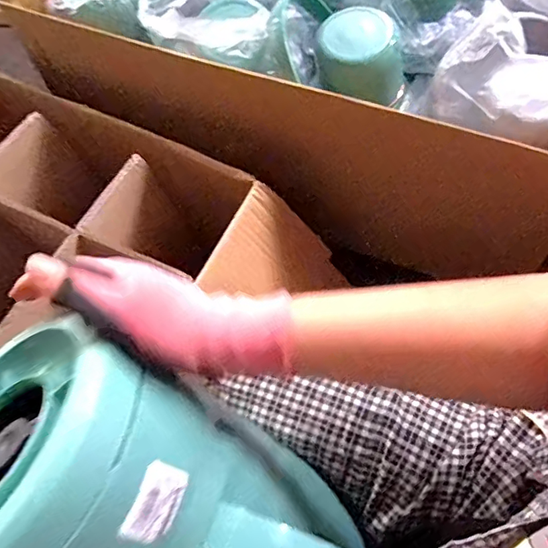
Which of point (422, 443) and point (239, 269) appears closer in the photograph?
point (422, 443)

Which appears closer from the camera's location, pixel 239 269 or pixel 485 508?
pixel 485 508

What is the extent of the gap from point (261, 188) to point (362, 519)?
1.105 ft

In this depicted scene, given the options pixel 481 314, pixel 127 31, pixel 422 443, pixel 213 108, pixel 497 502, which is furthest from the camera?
pixel 213 108

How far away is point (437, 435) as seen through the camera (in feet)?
1.197

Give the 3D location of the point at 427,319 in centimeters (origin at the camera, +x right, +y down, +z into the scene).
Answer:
(8.3, 2.5, 26.0)

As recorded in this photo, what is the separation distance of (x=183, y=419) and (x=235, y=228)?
0.285 metres

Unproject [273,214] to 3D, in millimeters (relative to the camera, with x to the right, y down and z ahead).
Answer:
(3, -64, 557)

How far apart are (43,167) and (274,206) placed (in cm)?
27.8

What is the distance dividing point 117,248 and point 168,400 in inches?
12.14

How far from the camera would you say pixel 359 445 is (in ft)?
1.214

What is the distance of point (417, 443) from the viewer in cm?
36.4

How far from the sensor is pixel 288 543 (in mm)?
275

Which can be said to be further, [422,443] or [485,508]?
[422,443]

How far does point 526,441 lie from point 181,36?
1.713 feet

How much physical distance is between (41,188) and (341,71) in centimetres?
37.3

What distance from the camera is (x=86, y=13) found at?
611mm

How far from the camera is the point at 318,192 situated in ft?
2.325

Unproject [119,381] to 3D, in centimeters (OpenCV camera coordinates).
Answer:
(-7.3, 5.3, 25.9)

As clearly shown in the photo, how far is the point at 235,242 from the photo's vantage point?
21.12 inches

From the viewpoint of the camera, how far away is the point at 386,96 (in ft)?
1.934

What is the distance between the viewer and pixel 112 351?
26.6cm

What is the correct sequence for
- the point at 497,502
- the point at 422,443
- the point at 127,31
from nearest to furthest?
the point at 497,502
the point at 422,443
the point at 127,31
